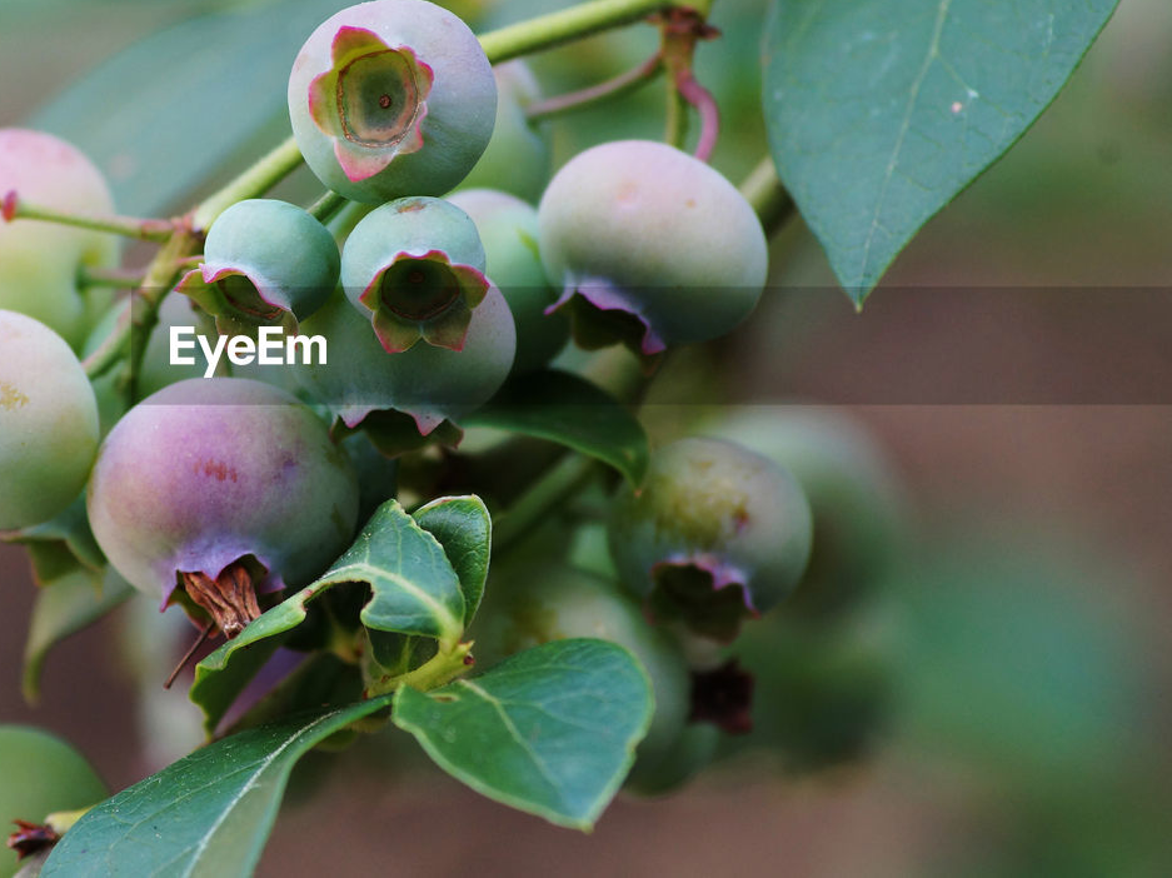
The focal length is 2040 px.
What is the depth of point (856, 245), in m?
0.11
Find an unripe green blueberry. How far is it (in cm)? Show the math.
Location: (220, 494)
Edges: (89, 498), (354, 494)
Size in the image = √((354 - 89)² + (498 - 494)²) = 265 px
True size ≈ 1.3 cm
Distance = focal length × true size / size in the image = 2040 × 1.3 / 265 = 10.0 cm
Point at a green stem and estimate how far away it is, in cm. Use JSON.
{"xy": [85, 220], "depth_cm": 10.6}
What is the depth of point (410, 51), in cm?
9.3
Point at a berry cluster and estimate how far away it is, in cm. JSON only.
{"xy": [383, 369], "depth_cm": 9.7}
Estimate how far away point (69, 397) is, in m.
0.10
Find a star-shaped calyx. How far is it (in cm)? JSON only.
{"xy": [370, 100], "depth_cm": 9.5}
